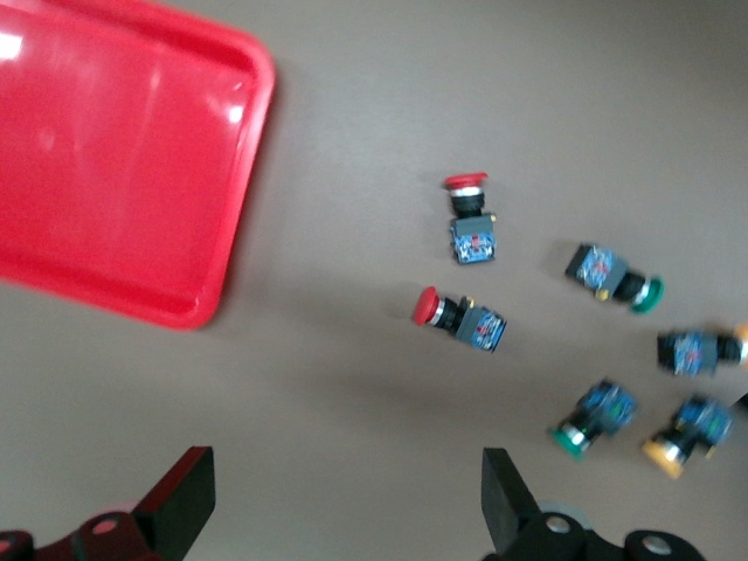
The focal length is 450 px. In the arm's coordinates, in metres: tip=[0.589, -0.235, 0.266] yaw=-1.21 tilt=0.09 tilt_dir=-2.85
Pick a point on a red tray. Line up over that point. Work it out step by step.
Red tray: at (133, 102)
Where the gripper would land: (368, 299)
Gap right in the picture ~ -0.209 m
Gap up in the picture ~ 0.186 m
Picture right, in the arm's axes = (cos(yaw), sin(yaw)) = (cos(-1.21), sin(-1.21)) = (0.353, -0.936)
Picture up, in the arm's axes = (-sin(yaw), cos(yaw)) = (0.936, 0.353)
Move = gap right * picture right + gap up * picture up = -0.209 * (0.353, -0.936) + 0.186 * (0.936, 0.353) = (0.100, 0.261) m
Target = tip + move = (0.589, -0.235) + (0.100, 0.261) = (0.689, 0.026) m
Distance to move = sqrt(0.100**2 + 0.261**2) = 0.280 m
Lined up to begin with (within 0.02 m)? 0.280 >= 0.02, so no
